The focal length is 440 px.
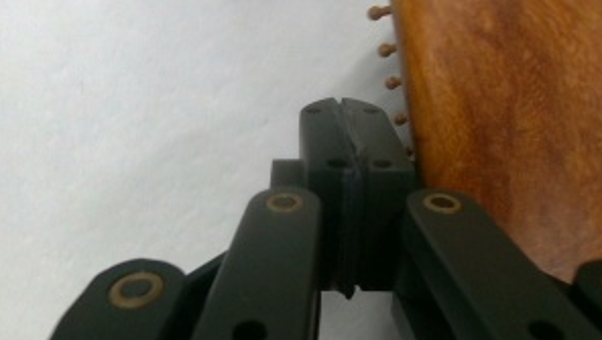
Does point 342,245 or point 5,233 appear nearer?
point 342,245

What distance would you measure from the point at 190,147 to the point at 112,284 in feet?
0.23

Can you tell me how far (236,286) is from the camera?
0.200 feet

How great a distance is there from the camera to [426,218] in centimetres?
7.5

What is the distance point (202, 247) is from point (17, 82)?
0.07 m

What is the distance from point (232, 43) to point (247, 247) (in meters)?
0.08

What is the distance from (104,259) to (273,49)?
0.259 ft

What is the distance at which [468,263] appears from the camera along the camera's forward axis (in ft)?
0.21

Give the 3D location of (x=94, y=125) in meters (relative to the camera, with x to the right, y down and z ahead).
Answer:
(-0.061, -0.013, 0.132)

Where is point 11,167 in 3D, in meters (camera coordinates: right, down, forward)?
(-0.087, -0.001, 0.133)

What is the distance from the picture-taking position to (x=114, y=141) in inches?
5.17

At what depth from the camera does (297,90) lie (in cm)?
12.8

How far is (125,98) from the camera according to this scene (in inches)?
5.17

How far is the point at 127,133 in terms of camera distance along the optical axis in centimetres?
13.1

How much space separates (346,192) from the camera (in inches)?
3.39

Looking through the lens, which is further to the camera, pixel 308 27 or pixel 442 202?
pixel 308 27
